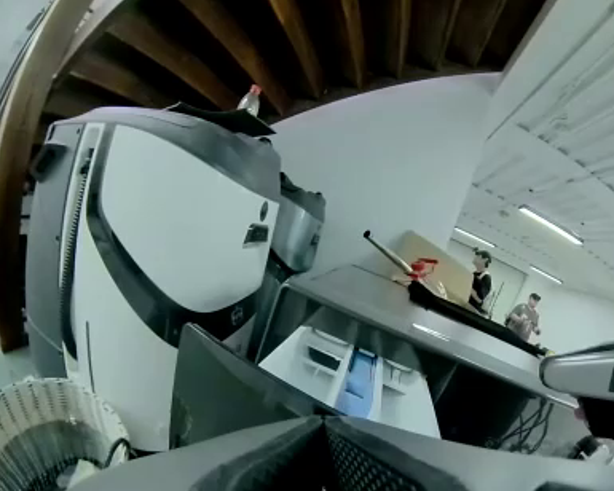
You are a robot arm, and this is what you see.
Okay, the spot at pixel (141, 410) versus the spot at pixel (452, 193): which one's closer to the camera?
=> the spot at pixel (141, 410)
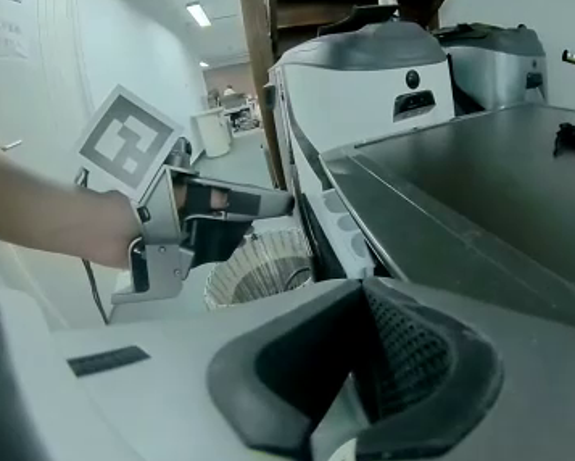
Okay, the spot at pixel (155, 197) versus the spot at pixel (218, 278): which one's closer to the camera?
=> the spot at pixel (155, 197)
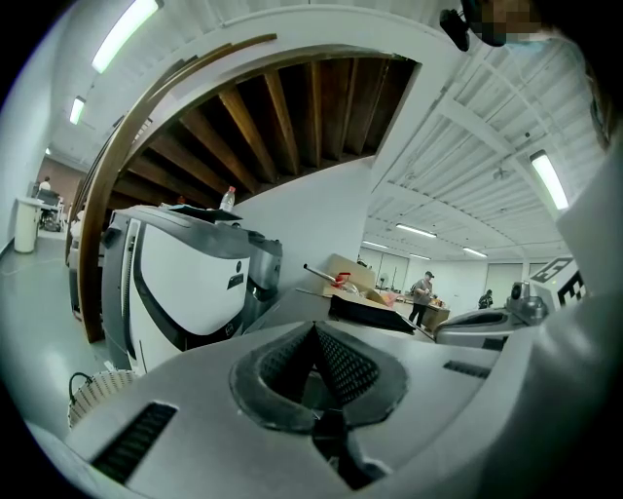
Okay, the spot at pixel (409, 141) versus the spot at pixel (238, 229): which one's closer to the camera?
=> the spot at pixel (238, 229)
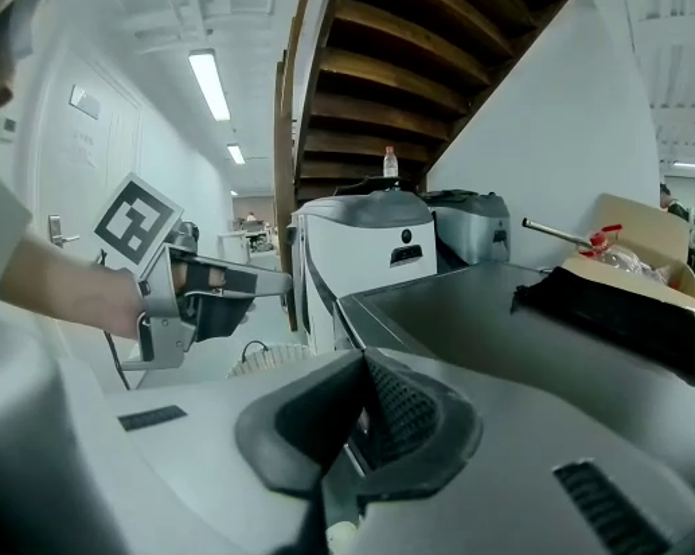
Okay, the spot at pixel (253, 199) versus the spot at pixel (332, 114): which one's closer to the camera?
=> the spot at pixel (332, 114)
